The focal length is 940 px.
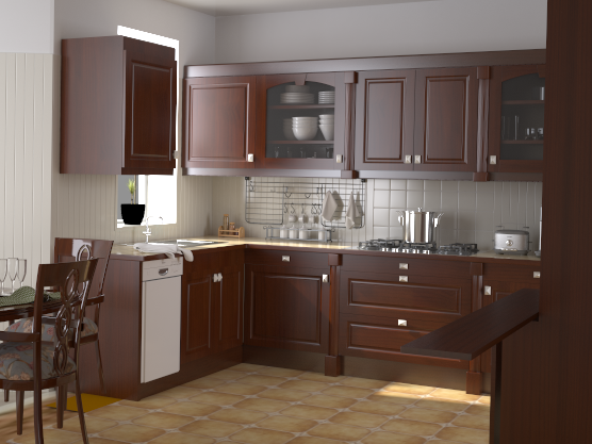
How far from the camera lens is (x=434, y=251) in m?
5.89

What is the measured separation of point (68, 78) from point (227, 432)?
222 centimetres

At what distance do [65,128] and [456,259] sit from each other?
2.42 metres

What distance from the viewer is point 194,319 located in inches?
225

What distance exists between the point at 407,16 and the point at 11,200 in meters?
2.90

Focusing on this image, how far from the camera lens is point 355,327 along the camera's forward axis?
5.98m

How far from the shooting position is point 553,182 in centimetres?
340

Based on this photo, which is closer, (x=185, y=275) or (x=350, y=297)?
(x=185, y=275)

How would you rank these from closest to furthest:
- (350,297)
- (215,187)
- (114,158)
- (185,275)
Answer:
(114,158) < (185,275) < (350,297) < (215,187)

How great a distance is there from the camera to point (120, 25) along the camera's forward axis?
5.88m

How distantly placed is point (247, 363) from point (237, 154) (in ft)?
4.64

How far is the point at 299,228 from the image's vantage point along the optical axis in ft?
21.8

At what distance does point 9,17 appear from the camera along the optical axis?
525 centimetres

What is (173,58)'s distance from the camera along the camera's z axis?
5.65 m

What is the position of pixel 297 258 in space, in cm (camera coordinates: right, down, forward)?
(1, 23, 613)

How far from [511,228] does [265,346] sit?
69.4 inches

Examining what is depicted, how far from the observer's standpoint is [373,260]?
5917 mm

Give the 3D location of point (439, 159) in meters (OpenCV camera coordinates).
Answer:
(0.87, -0.39, 5.85)

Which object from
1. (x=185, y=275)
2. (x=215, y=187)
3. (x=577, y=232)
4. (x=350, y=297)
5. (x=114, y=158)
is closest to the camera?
(x=577, y=232)

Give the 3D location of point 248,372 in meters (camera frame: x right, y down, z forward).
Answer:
(-0.31, 0.96, 6.07)

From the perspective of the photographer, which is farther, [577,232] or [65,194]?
[65,194]

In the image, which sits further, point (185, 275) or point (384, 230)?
point (384, 230)

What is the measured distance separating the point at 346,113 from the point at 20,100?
6.73 feet
